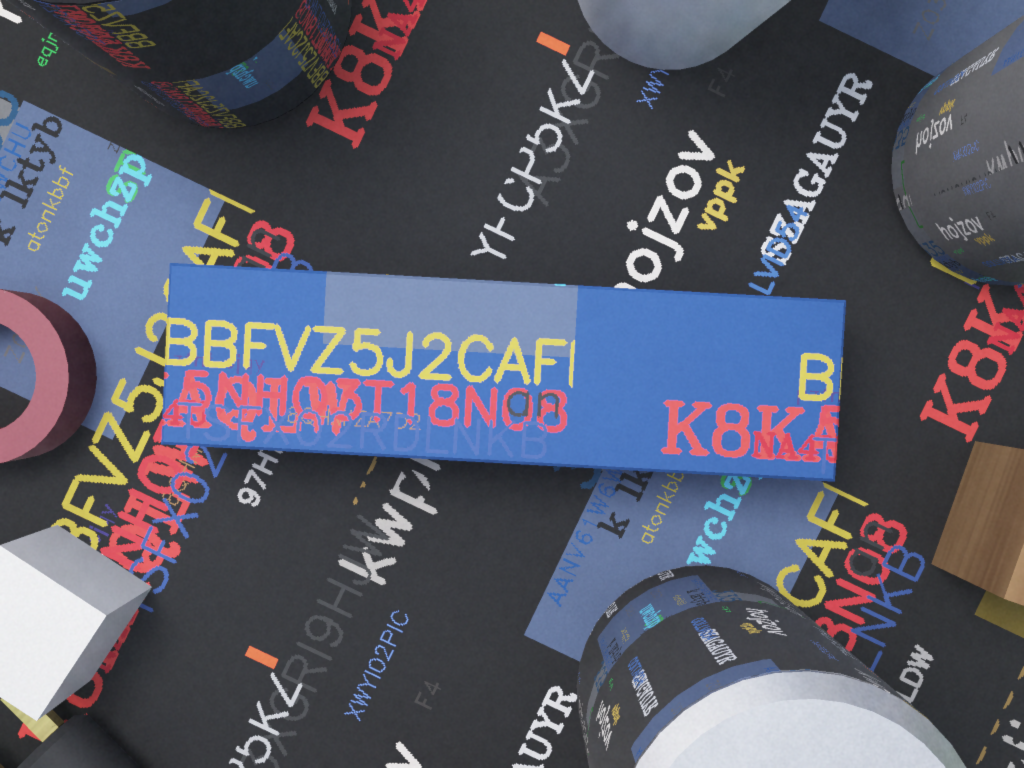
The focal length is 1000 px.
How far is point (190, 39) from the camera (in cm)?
21.9
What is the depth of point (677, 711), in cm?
19.6
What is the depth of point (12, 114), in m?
0.297
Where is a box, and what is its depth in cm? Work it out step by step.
Pixel: (502, 372)
Endpoints: (165, 353), (839, 391)
Span in pixels = sqrt((839 - 165)**2 + (391 - 353)**2) = 675 px
Physical span ~ 17.5 cm
Distance = focal length * physical span / span in pixels = 1000 * 17.5 / 675 = 25.9 cm
